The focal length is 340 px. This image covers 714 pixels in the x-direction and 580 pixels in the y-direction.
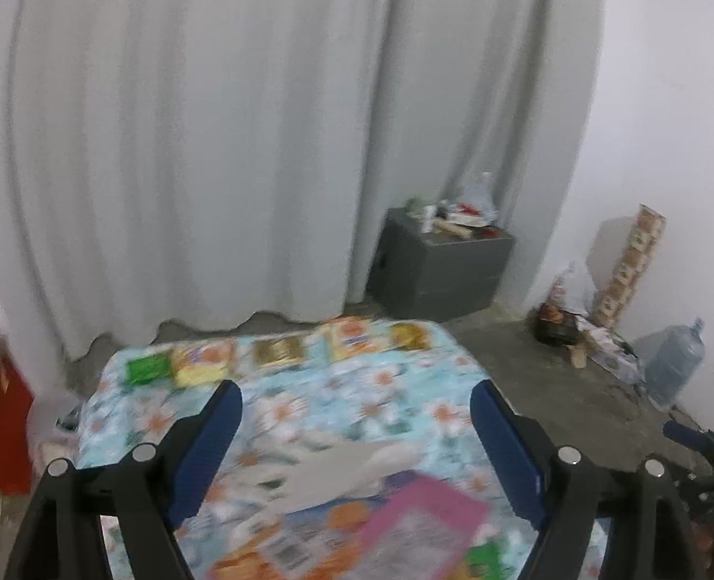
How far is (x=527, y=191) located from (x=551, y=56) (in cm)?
69.8

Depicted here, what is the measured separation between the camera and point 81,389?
2.596 feet

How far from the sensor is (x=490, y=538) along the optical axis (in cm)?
24.2

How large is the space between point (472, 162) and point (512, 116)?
340 mm

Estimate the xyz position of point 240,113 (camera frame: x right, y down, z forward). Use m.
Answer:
(-0.354, -0.543, 0.885)

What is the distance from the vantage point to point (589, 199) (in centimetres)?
130.6

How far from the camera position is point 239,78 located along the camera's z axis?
0.82 m

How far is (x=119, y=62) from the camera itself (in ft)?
2.02

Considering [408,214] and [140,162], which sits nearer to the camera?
[140,162]

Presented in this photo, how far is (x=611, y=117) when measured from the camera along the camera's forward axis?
1073mm

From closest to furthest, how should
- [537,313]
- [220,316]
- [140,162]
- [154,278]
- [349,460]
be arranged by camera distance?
[349,460] → [140,162] → [154,278] → [220,316] → [537,313]

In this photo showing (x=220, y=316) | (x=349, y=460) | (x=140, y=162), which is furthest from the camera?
(x=220, y=316)

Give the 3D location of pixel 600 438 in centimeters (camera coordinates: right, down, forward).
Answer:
(89.7, 53.2, 89.9)

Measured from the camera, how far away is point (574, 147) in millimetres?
1128

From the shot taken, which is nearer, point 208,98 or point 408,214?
point 208,98

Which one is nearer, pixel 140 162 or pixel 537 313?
pixel 140 162

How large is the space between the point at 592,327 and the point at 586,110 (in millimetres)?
1014

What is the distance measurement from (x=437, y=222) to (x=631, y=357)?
3.823 ft

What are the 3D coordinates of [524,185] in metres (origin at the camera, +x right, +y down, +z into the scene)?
(0.801, -0.506, 1.413)

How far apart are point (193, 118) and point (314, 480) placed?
3.268 feet

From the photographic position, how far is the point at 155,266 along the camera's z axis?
1005 mm

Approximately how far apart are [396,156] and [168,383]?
1036mm

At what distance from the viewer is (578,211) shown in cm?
131.5
